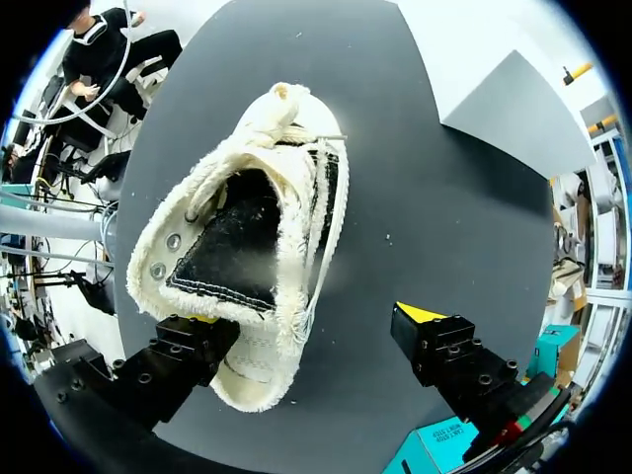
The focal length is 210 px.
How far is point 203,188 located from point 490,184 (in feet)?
0.926

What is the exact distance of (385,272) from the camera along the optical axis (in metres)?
0.174

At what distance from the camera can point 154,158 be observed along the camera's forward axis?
17.5 cm

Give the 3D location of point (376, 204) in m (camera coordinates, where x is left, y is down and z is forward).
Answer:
(-0.052, -0.026, 0.177)

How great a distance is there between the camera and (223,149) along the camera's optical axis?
91mm

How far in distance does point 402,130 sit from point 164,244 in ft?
0.726

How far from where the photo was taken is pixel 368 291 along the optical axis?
17.2 centimetres

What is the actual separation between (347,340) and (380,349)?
1.39 inches

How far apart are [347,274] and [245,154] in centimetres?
12.4

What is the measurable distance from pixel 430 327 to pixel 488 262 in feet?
0.586

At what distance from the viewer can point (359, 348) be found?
16.9 cm

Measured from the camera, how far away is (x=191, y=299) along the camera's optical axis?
81mm

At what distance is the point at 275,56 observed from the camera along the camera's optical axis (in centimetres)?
18.6

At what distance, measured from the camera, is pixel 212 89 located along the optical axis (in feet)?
0.596

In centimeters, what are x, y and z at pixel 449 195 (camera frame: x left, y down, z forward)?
(-13.5, -4.0, 18.0)

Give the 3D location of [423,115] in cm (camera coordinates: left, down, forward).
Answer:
(-11.8, -13.4, 18.5)

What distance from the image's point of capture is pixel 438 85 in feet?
0.571

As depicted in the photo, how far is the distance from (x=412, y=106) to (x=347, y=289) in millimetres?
208
